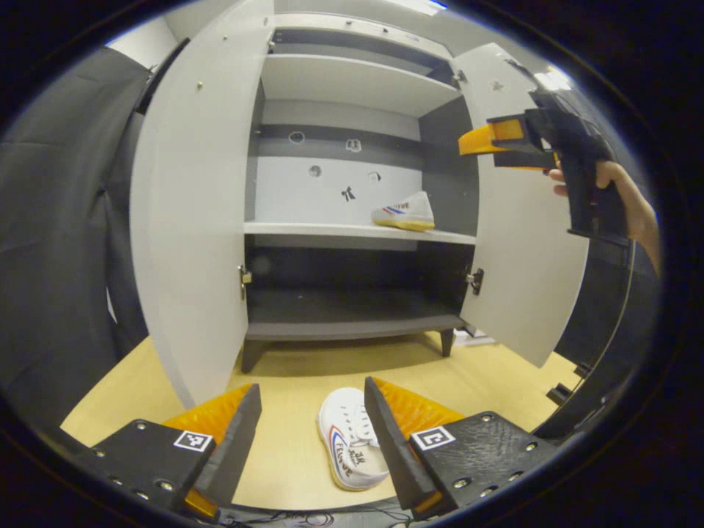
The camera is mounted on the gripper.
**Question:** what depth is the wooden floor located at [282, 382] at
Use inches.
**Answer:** Maybe 14.8 inches.

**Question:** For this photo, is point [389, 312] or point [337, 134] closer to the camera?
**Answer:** Point [389, 312], by the look of it.

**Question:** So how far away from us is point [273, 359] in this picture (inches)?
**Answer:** Roughly 17.3 inches from the viewpoint.

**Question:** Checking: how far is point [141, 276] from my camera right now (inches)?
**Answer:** That's 4.2 inches.

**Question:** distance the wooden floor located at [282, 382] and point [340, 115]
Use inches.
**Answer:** Around 30.9 inches, point to point.

